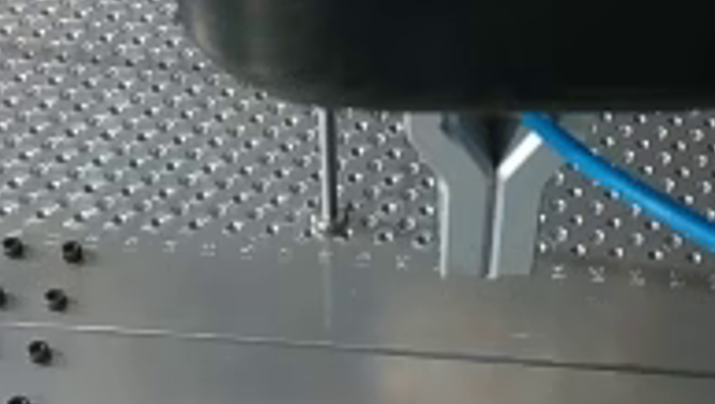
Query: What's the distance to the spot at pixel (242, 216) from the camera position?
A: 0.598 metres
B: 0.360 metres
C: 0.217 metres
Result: A
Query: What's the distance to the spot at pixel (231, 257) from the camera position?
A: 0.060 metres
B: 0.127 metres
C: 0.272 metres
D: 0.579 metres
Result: D
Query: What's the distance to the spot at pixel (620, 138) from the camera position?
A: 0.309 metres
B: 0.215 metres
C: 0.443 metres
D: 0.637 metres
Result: D
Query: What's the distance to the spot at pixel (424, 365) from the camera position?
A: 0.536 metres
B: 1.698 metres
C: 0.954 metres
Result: A
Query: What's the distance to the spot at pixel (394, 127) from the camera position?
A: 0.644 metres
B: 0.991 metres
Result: A
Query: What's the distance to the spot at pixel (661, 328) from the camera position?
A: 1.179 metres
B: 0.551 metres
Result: B
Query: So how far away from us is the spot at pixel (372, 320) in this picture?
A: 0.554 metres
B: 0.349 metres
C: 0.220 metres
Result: A
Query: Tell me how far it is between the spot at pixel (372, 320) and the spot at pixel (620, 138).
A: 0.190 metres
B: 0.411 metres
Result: A
